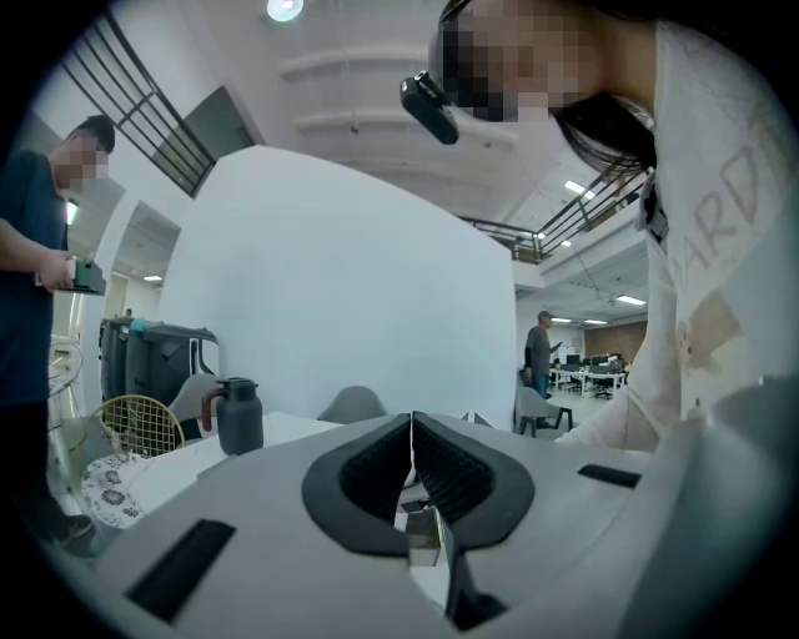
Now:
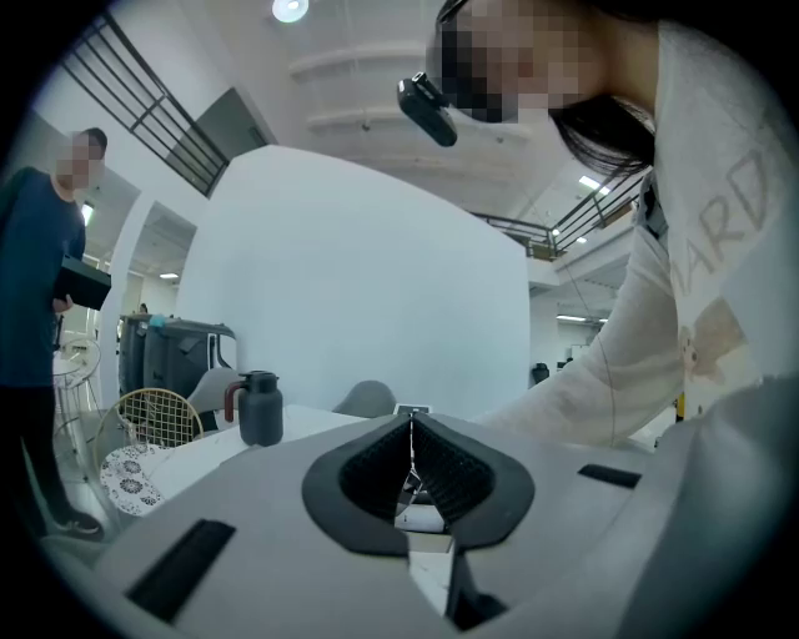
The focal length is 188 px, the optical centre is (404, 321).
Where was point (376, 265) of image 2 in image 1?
[361, 268]
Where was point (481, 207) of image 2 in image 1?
[467, 211]
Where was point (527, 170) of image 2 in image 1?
[513, 175]
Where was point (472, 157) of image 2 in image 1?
[459, 162]
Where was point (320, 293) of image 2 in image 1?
[303, 297]
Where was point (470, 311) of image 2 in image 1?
[455, 314]
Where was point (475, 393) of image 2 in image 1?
[462, 397]
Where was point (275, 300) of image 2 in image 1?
[258, 303]
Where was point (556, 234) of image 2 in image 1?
[541, 237]
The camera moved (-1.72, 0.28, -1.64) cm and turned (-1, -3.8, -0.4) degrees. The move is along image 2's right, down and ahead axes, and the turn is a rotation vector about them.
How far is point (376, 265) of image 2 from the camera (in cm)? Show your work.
Match in image 1: (361, 268)
Lens distortion: small
Corrected for the turn = (361, 268) rotated by (1, 3.8, 0.4) degrees = (374, 265)
Disparity in x = 374 - 376 = -2 px, too small to triangulate
Depth by eye: about 143.8 cm
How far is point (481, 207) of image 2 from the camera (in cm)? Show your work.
Match in image 1: (467, 211)
Lens distortion: too large to triangulate
Depth by eye: about 449.4 cm
